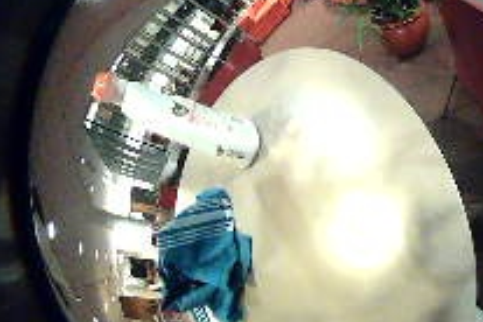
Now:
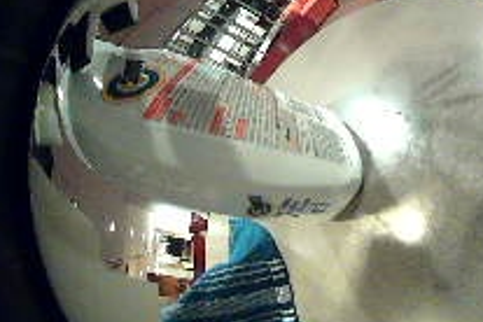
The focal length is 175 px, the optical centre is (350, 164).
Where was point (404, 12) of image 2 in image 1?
[289, 63]
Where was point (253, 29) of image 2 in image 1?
[207, 32]
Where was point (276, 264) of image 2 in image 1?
[225, 199]
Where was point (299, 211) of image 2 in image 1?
[232, 158]
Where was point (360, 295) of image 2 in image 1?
[255, 194]
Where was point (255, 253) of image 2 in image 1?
[214, 196]
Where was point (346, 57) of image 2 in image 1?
[261, 89]
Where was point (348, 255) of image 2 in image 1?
[253, 179]
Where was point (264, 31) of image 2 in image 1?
[218, 34]
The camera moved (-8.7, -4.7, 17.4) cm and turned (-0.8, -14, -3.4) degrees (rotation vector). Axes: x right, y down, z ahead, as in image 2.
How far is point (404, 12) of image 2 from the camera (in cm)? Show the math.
Same point in image 1: (289, 63)
Lens distortion: too large to triangulate
Depth by eye ~ 14.0 cm
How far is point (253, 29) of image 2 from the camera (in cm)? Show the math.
Same point in image 1: (207, 32)
Lens distortion: too large to triangulate
Depth by eye ~ 356.0 cm
